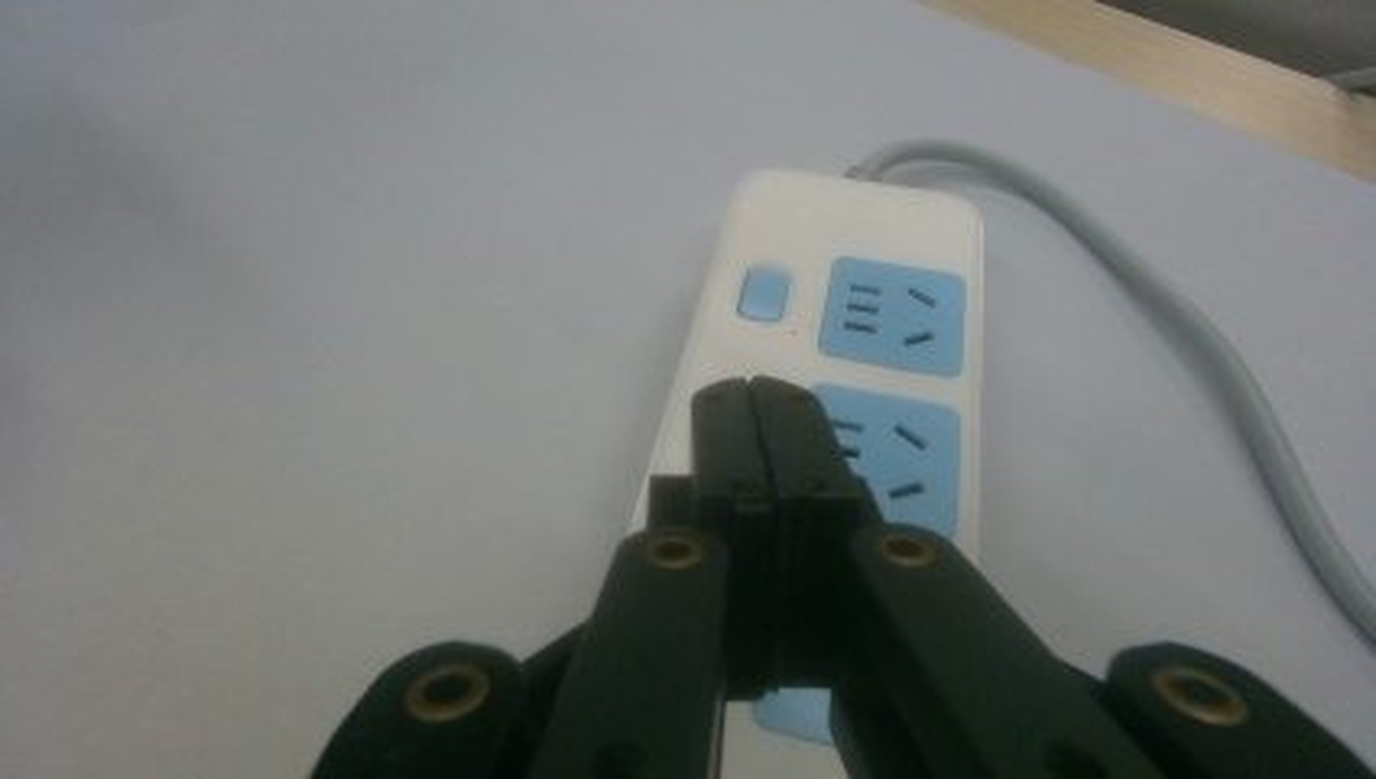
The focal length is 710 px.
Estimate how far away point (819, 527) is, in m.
0.081
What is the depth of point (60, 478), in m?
0.190
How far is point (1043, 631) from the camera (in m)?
0.162
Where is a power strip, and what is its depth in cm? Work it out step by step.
Pixel: (842, 296)
Endpoints: (698, 307), (977, 380)
Apparent size = sqrt((977 - 698)^2 + (380 - 307)^2) = 288 px
True size ≈ 7.0 cm
Distance = focal length * true size / apparent size = 710 * 7.0 / 288 = 17.3 cm
